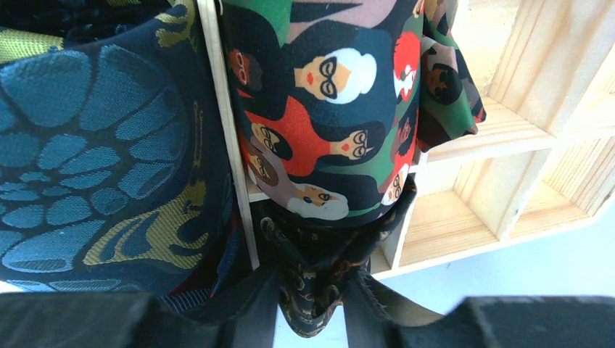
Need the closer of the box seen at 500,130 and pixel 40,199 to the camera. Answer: The nearer one is pixel 40,199.
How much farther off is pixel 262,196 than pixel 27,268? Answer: By about 52mm.
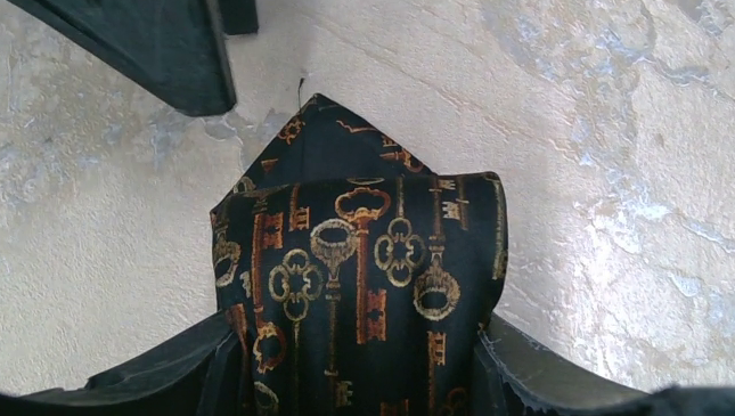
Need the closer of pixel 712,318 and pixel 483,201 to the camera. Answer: The nearer one is pixel 483,201.
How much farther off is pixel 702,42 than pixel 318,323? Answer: By about 83mm.
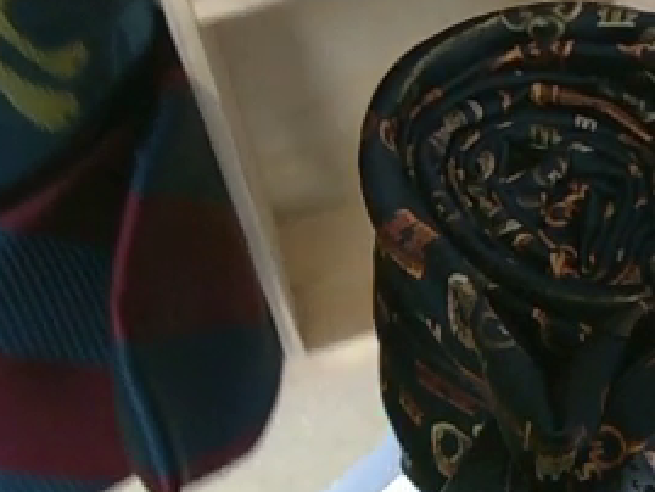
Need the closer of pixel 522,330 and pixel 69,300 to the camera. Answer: The nearer one is pixel 522,330.
